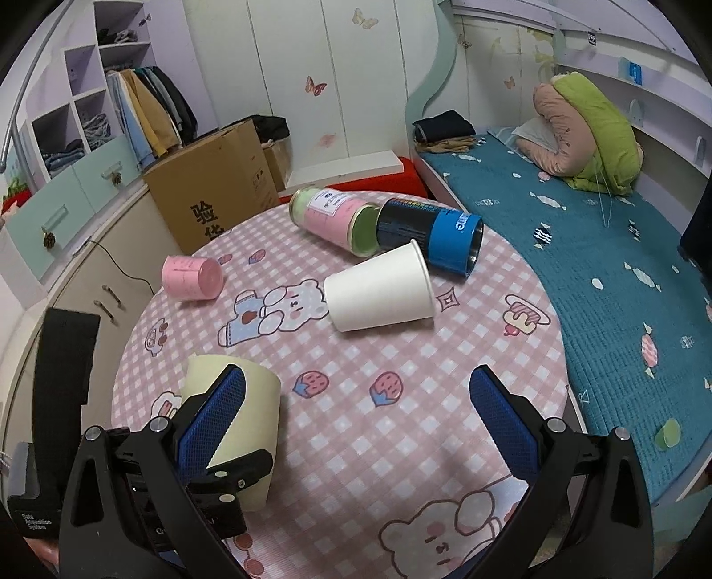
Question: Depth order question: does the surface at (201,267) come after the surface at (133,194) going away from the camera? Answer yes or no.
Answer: no

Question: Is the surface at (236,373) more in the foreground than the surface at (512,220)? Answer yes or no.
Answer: yes

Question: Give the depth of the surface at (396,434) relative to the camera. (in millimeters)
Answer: about 186mm

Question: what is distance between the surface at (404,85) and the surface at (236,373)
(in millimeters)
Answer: about 1704mm

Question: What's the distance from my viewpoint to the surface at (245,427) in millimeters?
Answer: about 150mm

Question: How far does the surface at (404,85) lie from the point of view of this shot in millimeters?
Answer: about 1253mm

